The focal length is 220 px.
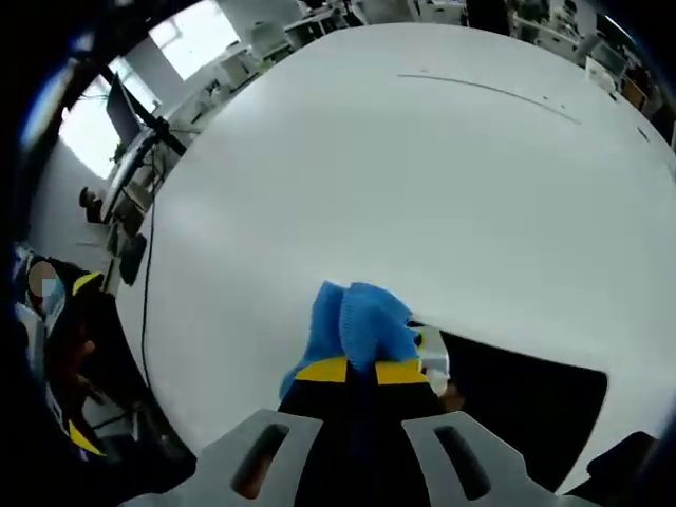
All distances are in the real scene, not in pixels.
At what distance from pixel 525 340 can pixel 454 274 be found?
0.07 metres

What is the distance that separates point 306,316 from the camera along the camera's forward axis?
0.15 meters

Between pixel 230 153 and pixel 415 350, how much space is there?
0.35 metres

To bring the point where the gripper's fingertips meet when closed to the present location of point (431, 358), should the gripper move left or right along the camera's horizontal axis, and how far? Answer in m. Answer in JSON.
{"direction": "right", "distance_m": 0.032}

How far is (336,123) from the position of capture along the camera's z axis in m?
0.23

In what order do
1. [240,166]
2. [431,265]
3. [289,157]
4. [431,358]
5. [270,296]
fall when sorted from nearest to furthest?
[431,358] < [431,265] < [270,296] < [289,157] < [240,166]

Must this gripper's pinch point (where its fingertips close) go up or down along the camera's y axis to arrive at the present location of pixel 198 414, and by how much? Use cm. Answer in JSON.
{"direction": "down", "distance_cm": 10.5}

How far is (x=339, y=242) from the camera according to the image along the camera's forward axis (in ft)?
0.55

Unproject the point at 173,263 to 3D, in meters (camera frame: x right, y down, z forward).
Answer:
(-0.237, 0.006, 0.229)

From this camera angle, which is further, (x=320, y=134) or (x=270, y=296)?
(x=320, y=134)

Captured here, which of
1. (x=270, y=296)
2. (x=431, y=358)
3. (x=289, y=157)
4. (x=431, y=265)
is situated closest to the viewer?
(x=431, y=358)

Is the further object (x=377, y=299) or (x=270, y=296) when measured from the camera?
(x=270, y=296)

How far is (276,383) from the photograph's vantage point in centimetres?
14.1

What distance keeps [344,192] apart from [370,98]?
16.4cm

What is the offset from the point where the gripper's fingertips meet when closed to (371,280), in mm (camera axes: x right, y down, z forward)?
(2, -41, 24)

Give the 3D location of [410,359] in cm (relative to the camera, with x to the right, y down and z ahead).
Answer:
(3.0, 5.1, 10.1)

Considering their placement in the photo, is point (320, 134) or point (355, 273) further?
point (320, 134)

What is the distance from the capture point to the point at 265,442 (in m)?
0.05

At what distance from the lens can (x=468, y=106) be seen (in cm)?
19.2

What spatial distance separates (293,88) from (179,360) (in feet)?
1.54

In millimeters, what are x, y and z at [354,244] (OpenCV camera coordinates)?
(2, -10, 164)

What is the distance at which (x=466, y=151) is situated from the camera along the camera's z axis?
0.17 m

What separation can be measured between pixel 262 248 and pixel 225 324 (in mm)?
78

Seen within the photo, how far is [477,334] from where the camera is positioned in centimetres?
11.9

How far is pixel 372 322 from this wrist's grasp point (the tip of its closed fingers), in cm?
3.3

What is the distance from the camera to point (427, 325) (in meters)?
0.12

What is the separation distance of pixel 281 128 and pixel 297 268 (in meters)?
0.22
